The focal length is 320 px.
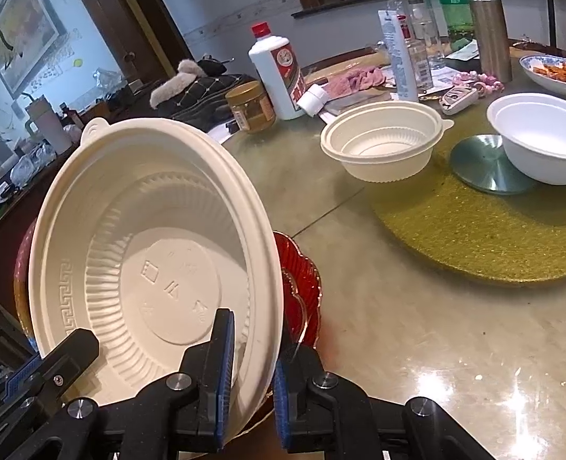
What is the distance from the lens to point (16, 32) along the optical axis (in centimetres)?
85.9

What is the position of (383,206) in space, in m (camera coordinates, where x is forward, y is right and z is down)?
(0.335, 0.107, -0.025)

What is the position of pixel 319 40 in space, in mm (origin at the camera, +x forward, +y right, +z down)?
(1552, 226, -1029)

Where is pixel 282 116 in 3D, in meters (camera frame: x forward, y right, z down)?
(0.582, 0.002, -0.212)

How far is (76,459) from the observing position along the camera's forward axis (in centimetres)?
4.7

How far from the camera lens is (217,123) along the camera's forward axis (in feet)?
2.416

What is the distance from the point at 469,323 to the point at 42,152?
56.15 inches

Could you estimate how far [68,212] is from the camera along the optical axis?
0.144 m

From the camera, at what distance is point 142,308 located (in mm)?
160

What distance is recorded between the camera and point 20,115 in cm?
96.3

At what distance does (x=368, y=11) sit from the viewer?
4.399ft

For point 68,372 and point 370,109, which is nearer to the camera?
point 68,372

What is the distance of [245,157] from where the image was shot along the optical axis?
1.899 feet

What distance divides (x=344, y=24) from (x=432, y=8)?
3.703 feet

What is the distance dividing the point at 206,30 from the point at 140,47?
1.671ft

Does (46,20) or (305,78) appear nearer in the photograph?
(305,78)

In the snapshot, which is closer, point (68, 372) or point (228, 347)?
point (228, 347)

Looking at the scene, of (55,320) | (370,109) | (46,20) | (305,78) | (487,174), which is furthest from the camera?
(46,20)

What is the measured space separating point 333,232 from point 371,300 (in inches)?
4.06

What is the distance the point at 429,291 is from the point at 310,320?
13.0 centimetres

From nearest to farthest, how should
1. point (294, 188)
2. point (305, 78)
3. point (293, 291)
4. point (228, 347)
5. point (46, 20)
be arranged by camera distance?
point (228, 347), point (293, 291), point (294, 188), point (305, 78), point (46, 20)

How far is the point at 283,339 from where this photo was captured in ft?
0.326

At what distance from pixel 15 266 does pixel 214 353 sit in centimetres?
120.5
